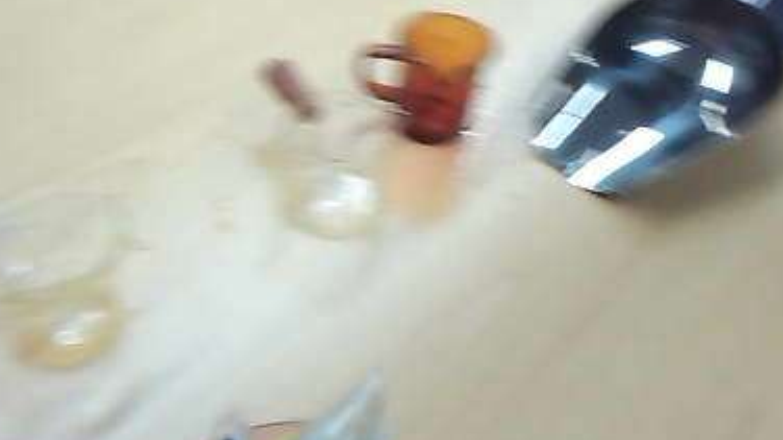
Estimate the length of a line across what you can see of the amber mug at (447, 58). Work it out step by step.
Actual span ~ 6.9 cm
Opposite edges: (395, 106), (481, 27)
Span in pixels = sqrt((481 - 395)**2 + (106 - 27)**2) = 117 px
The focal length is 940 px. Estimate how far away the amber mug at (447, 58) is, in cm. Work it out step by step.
Depth = focal length * actual span / span in pixels = 940 * 6.9 / 117 = 55.4 cm
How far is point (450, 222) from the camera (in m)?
0.524
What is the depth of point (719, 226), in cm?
53.9
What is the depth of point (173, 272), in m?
0.483
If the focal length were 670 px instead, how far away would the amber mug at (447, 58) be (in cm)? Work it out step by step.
Depth = focal length * actual span / span in pixels = 670 * 6.9 / 117 = 39.5 cm
